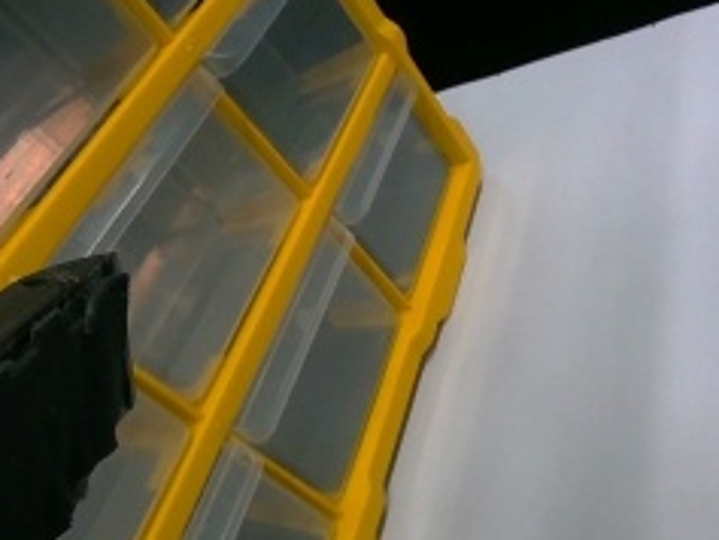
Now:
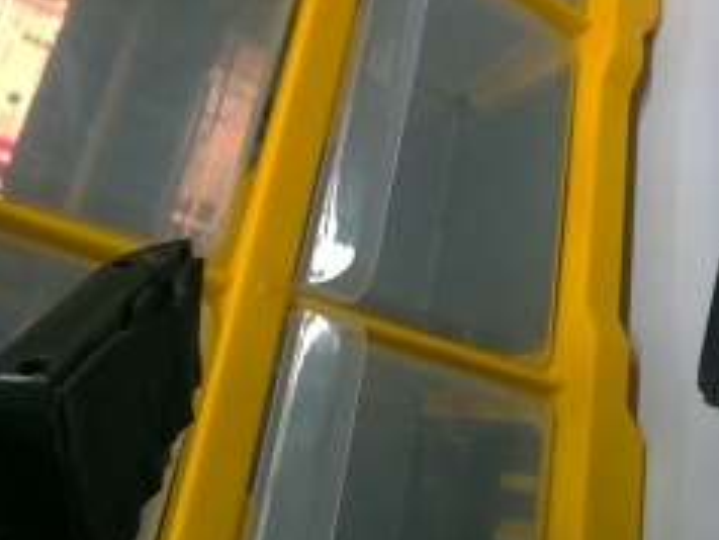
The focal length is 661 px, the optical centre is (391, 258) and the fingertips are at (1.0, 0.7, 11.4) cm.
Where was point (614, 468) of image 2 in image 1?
out of view
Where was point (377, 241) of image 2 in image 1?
[280, 408]
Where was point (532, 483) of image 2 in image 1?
out of view
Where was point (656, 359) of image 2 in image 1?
[398, 512]
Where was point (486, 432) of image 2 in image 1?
[297, 534]
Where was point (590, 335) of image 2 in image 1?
[366, 489]
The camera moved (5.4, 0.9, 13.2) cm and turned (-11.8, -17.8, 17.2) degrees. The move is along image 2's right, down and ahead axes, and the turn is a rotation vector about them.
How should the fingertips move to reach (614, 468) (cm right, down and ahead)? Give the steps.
Match in image 1: out of view, so can't triangulate
Depth by eye ≈ 17.0 cm
Right of the camera = (x - centre x) × depth / focal length = (614 - 391) × 17.0 / 661 = 5.7 cm
Down from the camera = (y - centre y) × depth / focal length = (468 - 258) × 17.0 / 661 = 5.4 cm
From the fingertips = (right, down, depth) - fingertips = (5.7, 5.4, 17.0) - (1.0, 0.7, 11.4) = (4.7, 4.7, 5.6) cm
Between the fingers? no
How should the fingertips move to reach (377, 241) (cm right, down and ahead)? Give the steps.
Match in image 1: (280, 408)
Lens distortion: small
Without the rotation = (280, 408) rotated by (11.8, 17.8, -17.2) degrees = (513, 265)
Parallax in x = 513 - 377 = 136 px
Pixels from centre = 513 - 391 = 122 px
Depth = (focal length × move right - pixels from centre × move ahead) / parallax = (661 × 5.4 - 122 × 13.2) / 136 = (3569.4 - 1610.4) / 136 = 1959 / 136 = 14.4 cm
Right of the camera = (x - centre x) × depth / focal length = (377 - 391) × 14.4 / 661 = -0.3 cm
Down from the camera = (y - centre y) × depth / focal length = (241 - 258) × 14.4 / 661 = -0.4 cm
From the fingertips = (right, down, depth) - fingertips = (-0.3, -0.4, 14.4) - (1.0, 0.7, 11.4) = (-1.3, -1.1, 3.0) cm
Between the fingers? no
